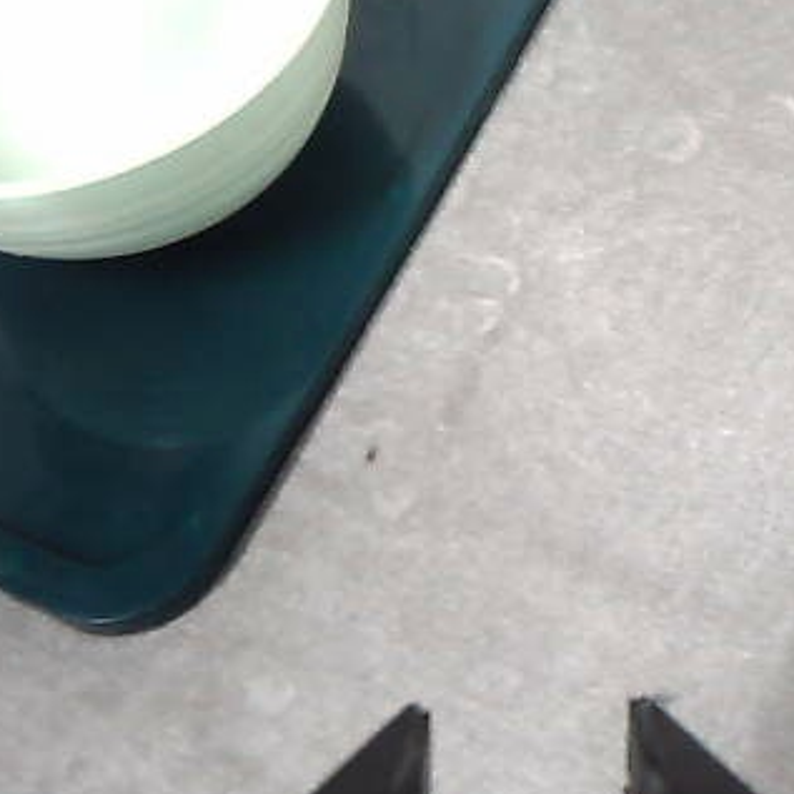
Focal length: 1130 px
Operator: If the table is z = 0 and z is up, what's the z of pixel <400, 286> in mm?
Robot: 0 millimeters
